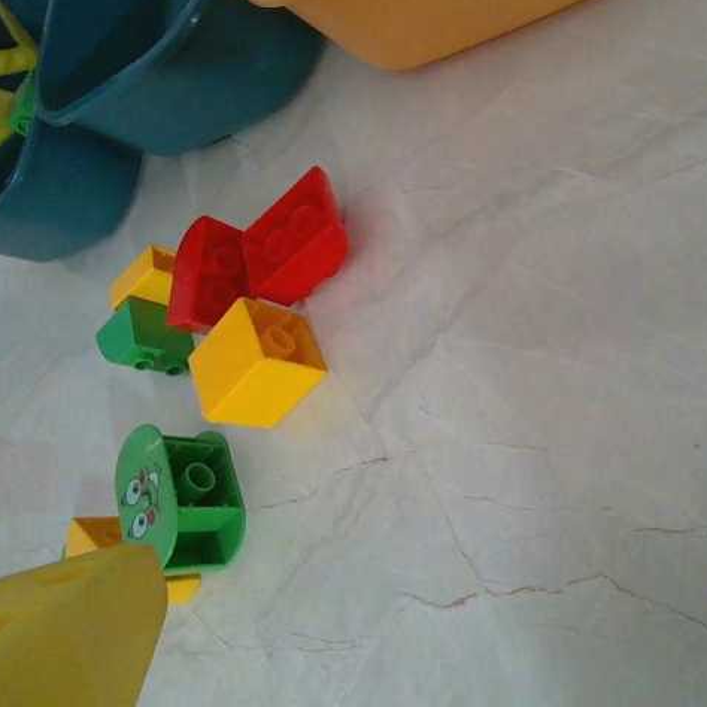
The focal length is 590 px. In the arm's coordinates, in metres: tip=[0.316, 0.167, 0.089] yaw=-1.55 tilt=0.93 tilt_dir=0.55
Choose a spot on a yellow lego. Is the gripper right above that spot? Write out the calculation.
Yellow lego: pixel (258, 363)
Where the gripper would land: (611, 555)
Error right in the image ≈ -0.109 m
Error up in the image ≈ 0.065 m
Image right, in the arm's axes = (cos(yaw), sin(yaw)) = (cos(-1.55), sin(-1.55)) = (0.021, -1.000)
Image up, in the arm's axes = (-sin(yaw), cos(yaw)) = (1.000, 0.021)
Move = error right × image right + error up × image up = -0.109 × (0.021, -1.000) + 0.065 × (1.000, 0.021) = (0.063, 0.110) m
New position = tip + move = (0.316, 0.167) + (0.063, 0.110) = (0.379, 0.277) m
Distance to move = √(0.063² + 0.110²) = 0.127 m
Lined up (within 0.02 m)? 0.127 ≥ 0.02, so no
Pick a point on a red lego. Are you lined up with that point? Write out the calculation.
Red lego: pixel (296, 245)
Where the gripper would land: (611, 555)
Error right in the image ≈ -0.100 m
Error up in the image ≈ 0.111 m
Image right, in the arm's axes = (cos(yaw), sin(yaw)) = (cos(-1.55), sin(-1.55)) = (0.021, -1.000)
Image up, in the arm's axes = (-sin(yaw), cos(yaw)) = (1.000, 0.021)
Move = error right × image right + error up × image up = -0.100 × (0.021, -1.000) + 0.111 × (1.000, 0.021) = (0.109, 0.102) m
New position = tip + move = (0.316, 0.167) + (0.109, 0.102) = (0.425, 0.269) m
Distance to move = √(0.109² + 0.102²) = 0.149 m
Lined up (within 0.02 m)? 0.149 ≥ 0.02, so no
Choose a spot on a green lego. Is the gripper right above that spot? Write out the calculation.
Green lego: pixel (136, 337)
Where the gripper would land: (611, 555)
Error right in the image ≈ -0.200 m
Error up in the image ≈ 0.093 m
Image right, in the arm's axes = (cos(yaw), sin(yaw)) = (cos(-1.55), sin(-1.55)) = (0.021, -1.000)
Image up, in the arm's axes = (-sin(yaw), cos(yaw)) = (1.000, 0.021)
Move = error right × image right + error up × image up = -0.200 × (0.021, -1.000) + 0.093 × (1.000, 0.021) = (0.089, 0.202) m
New position = tip + move = (0.316, 0.167) + (0.089, 0.202) = (0.405, 0.369) m
Distance to move = √(0.089² + 0.202²) = 0.221 m
Lined up (within 0.02 m)? 0.221 ≥ 0.02, so no
